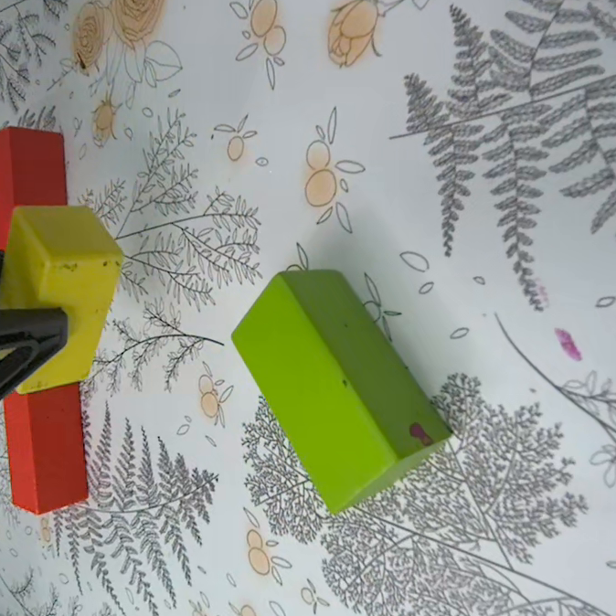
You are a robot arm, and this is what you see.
* **max dimension of the green block seen at (340, 388):** 6.2 cm
* **camera-to-yellow block seen at (63, 292) distance:** 21.0 cm
* **width (the green block seen at (340, 388)):** 4.0 cm
* **the green block seen at (340, 388) z-depth:** 16.7 cm
